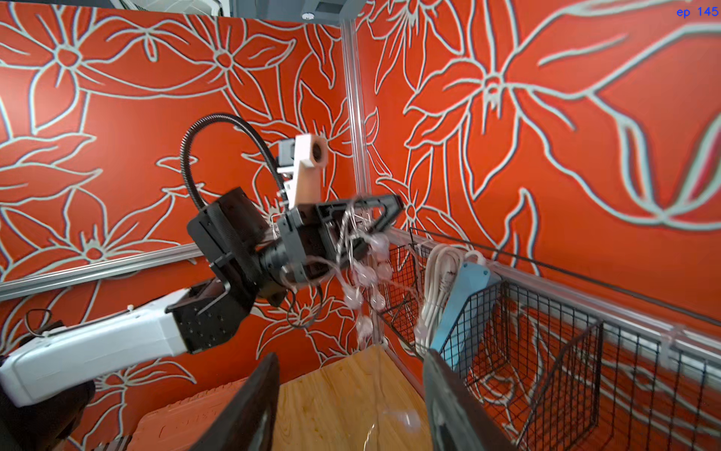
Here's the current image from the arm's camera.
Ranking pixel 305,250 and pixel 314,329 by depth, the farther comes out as pixel 314,329.
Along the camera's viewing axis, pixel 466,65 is 0.401 metres out.
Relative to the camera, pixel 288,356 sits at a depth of 0.804 metres.
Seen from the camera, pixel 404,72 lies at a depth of 0.541 metres.
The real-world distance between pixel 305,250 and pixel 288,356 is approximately 0.686 metres.
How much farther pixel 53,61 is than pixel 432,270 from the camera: 0.078 metres.
